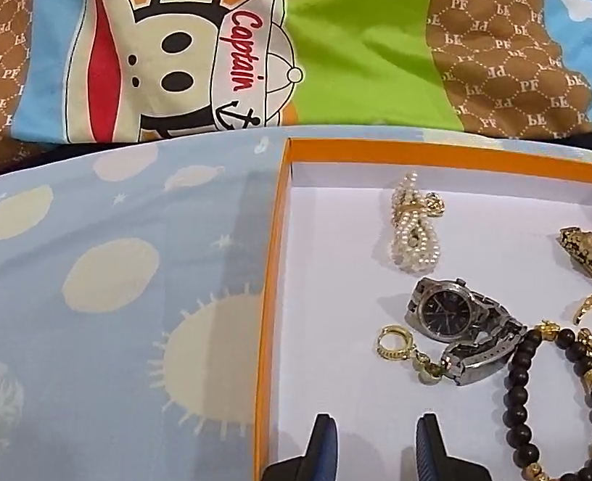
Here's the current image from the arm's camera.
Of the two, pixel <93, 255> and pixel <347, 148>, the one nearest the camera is pixel <93, 255>.
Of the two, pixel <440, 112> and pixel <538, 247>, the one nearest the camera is pixel <538, 247>.
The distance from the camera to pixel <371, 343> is 16.7 centimeters.
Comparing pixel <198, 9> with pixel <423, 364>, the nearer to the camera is pixel <423, 364>.
